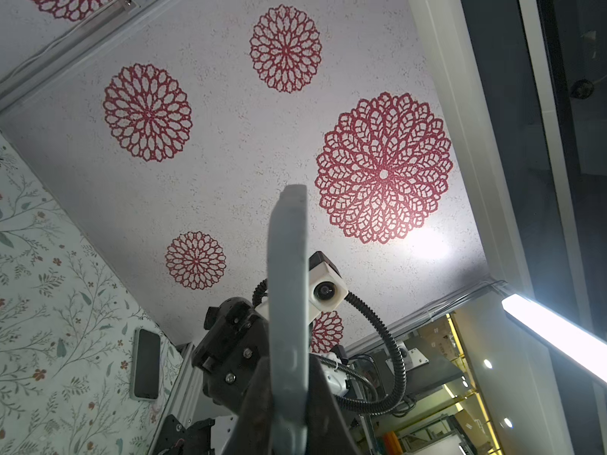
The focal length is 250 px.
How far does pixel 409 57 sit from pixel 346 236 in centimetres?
45.5

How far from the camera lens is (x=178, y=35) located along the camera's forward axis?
56.5 centimetres

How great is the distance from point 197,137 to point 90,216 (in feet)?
1.161

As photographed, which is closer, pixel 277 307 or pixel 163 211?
pixel 277 307

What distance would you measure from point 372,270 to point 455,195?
12.28 inches

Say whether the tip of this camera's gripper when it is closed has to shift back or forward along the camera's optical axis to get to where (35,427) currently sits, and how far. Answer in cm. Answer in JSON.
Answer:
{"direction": "forward", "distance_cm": 26.4}

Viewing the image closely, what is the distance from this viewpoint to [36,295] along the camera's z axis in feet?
1.441

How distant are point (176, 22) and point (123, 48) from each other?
0.137m

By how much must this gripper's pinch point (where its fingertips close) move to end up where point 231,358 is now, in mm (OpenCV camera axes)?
(-54, 53, 118)

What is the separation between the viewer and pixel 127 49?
1.834 ft

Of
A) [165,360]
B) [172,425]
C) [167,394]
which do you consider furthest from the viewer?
[165,360]

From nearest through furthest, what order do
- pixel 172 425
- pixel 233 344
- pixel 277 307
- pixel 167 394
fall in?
pixel 277 307 → pixel 233 344 → pixel 172 425 → pixel 167 394

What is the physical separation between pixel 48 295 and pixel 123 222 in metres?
0.249

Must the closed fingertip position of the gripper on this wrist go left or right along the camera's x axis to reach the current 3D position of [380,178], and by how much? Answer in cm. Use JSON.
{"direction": "right", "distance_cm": 21.6}

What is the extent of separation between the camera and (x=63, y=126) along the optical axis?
1.912ft

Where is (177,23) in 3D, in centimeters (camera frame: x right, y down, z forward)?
(-28.7, -43.5, 55.9)

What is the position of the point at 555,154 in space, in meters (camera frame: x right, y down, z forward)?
(1.530, -0.415, 1.658)

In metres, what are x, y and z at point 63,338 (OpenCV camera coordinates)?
(-0.449, 0.196, 0.450)

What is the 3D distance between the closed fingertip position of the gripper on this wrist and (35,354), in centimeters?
55.5

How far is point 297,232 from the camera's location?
0.207ft

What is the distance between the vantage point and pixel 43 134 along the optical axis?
582 millimetres

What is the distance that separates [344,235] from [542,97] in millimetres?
1681

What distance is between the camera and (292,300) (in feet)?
0.207

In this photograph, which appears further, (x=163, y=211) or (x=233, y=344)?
(x=163, y=211)

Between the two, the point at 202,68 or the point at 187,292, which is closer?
the point at 202,68

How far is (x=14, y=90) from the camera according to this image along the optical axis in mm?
526

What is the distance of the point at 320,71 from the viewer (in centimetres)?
62.6
